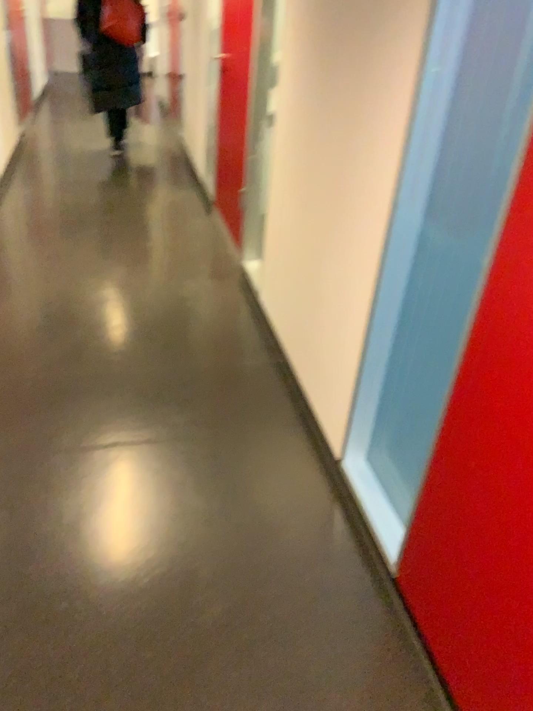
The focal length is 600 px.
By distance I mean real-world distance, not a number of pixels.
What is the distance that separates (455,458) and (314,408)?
966 mm

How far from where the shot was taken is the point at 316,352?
7.19 ft

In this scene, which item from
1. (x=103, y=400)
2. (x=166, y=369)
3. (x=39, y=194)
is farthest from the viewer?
(x=39, y=194)

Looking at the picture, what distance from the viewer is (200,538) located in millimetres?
1843

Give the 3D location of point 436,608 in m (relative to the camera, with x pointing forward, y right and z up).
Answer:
(1.44, 0.41, -0.63)

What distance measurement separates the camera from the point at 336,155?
6.32ft

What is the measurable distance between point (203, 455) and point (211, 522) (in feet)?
1.03

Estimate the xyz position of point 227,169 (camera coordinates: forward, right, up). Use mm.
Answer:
(3631, -231, 1088)

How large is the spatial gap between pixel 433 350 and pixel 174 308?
5.93ft

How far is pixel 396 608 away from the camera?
1675mm

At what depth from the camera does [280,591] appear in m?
1.71

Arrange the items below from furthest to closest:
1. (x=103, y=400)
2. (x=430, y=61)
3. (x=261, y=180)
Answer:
(x=261, y=180)
(x=103, y=400)
(x=430, y=61)

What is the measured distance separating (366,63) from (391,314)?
2.32 feet

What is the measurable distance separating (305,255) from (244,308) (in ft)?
3.15

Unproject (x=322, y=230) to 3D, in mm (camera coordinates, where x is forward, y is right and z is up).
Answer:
(2088, 199, 411)

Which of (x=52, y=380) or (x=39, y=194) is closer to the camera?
(x=52, y=380)

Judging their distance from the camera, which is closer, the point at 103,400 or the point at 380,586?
the point at 380,586

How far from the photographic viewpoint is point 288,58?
2346 mm

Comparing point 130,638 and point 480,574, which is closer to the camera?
point 480,574

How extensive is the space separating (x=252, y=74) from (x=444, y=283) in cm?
204

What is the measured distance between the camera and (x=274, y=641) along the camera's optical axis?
62.0 inches

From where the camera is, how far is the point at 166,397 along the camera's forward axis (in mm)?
2445

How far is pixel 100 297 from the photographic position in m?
3.16
